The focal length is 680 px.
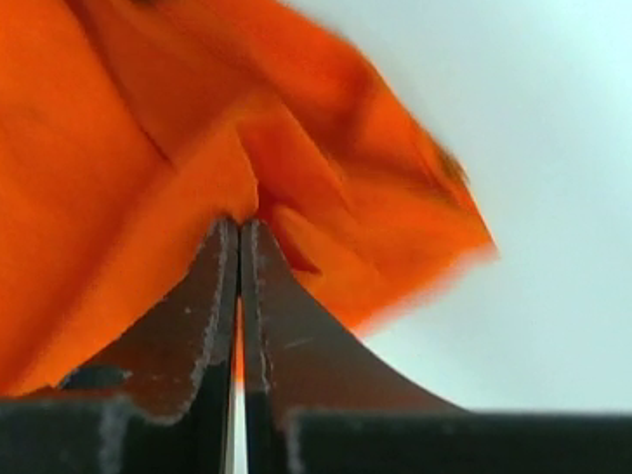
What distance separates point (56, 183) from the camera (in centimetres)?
19.2

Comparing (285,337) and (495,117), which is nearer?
(285,337)

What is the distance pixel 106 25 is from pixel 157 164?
4.2cm

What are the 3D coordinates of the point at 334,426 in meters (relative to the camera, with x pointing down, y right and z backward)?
(0.009, 0.001, -0.034)

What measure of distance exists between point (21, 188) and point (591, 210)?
194 mm

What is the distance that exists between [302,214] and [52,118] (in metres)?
0.077

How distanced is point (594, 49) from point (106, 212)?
170 millimetres

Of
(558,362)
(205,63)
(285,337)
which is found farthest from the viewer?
(558,362)

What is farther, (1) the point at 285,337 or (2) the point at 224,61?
(2) the point at 224,61

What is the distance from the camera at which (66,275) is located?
0.198 meters

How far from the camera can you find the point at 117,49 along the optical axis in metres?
0.188

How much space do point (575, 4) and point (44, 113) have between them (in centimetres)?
17.6

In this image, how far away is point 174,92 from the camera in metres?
0.190

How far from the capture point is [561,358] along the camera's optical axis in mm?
264

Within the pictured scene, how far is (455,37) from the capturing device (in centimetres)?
23.2

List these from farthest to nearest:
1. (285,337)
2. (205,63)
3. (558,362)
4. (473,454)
(558,362) > (205,63) > (285,337) > (473,454)

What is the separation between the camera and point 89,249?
195mm

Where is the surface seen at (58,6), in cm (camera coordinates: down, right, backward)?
(-6.6, -7.3, -18.3)

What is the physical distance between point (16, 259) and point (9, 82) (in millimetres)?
53

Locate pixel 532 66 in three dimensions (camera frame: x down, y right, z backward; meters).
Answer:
(-0.059, 0.073, -0.237)

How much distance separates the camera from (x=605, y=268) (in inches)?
10.11

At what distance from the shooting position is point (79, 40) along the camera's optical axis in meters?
0.185
